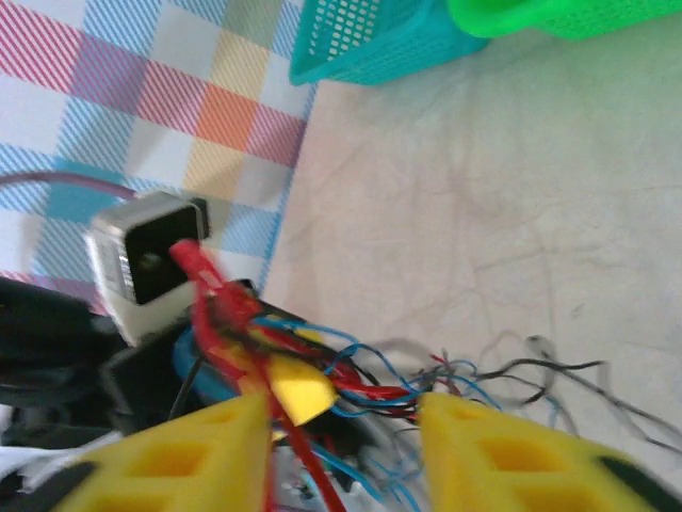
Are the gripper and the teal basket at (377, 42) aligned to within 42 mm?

no

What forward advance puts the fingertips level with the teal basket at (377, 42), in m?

About 0.35 m.

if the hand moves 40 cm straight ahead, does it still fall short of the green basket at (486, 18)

no

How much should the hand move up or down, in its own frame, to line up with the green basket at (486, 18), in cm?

Shift 9 cm up.

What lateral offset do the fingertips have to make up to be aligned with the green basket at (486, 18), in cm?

It comes to 10 cm right.

